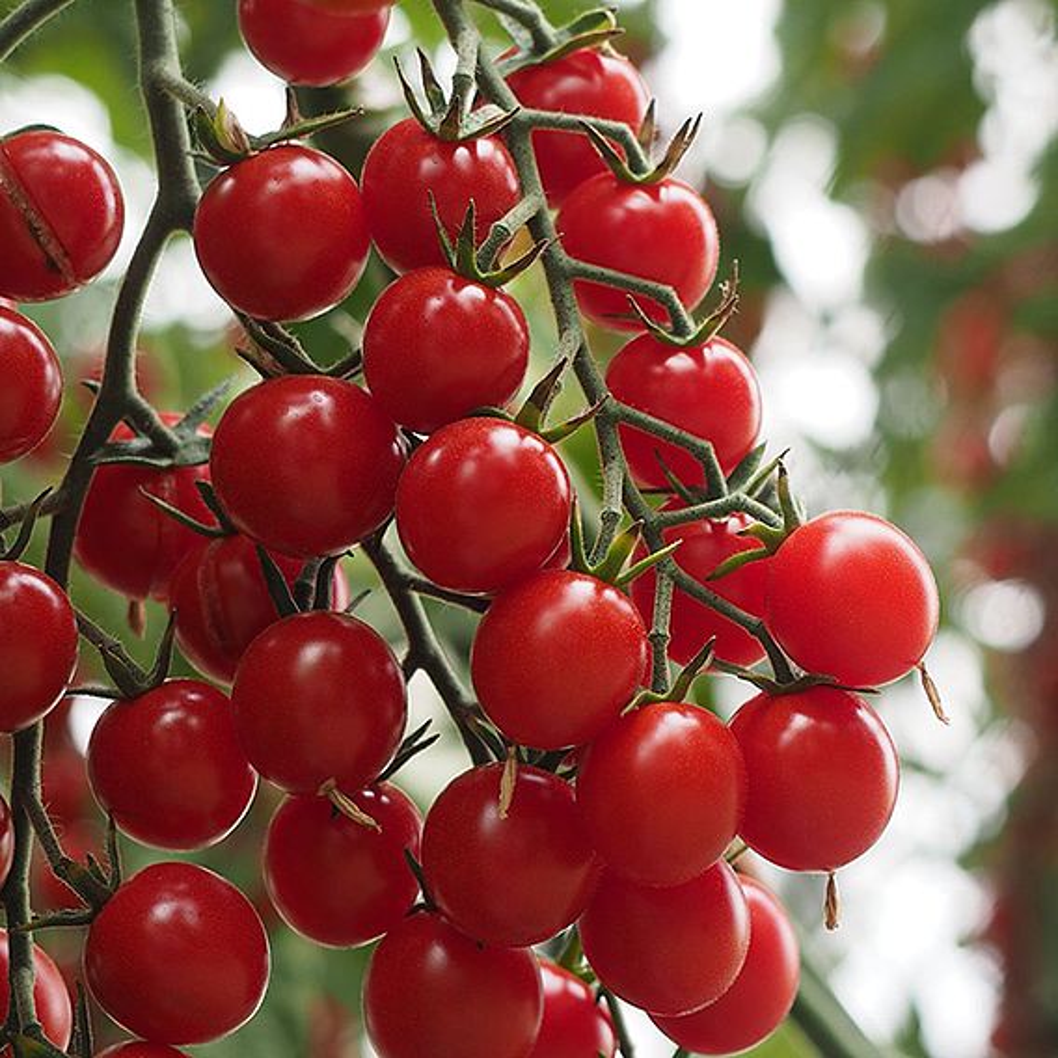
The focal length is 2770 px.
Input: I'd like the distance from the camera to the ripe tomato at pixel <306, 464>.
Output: 39.6 cm
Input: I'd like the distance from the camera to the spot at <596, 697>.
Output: 38.5 cm
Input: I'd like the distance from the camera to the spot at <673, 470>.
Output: 42.6 cm
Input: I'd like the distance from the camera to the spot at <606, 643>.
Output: 38.4 cm
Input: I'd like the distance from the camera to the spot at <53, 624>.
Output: 41.2 cm
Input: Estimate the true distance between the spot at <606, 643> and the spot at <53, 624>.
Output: 8.6 cm
